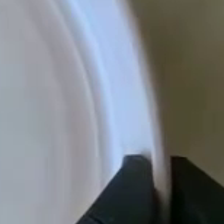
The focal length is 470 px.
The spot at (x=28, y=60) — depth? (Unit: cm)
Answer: 13.4 centimetres.
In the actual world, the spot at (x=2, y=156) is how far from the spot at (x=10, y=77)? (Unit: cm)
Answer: 2.5 centimetres.
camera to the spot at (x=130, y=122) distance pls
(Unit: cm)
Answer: 11.2 centimetres.
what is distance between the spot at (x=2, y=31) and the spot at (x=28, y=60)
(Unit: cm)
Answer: 1.2 centimetres.
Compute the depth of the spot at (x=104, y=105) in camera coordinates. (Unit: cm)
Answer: 12.3 centimetres.
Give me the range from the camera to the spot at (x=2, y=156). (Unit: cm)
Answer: 14.5 centimetres.
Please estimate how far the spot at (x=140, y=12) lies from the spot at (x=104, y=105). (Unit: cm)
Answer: 4.3 centimetres.
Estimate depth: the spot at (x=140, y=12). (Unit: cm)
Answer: 15.1 centimetres.
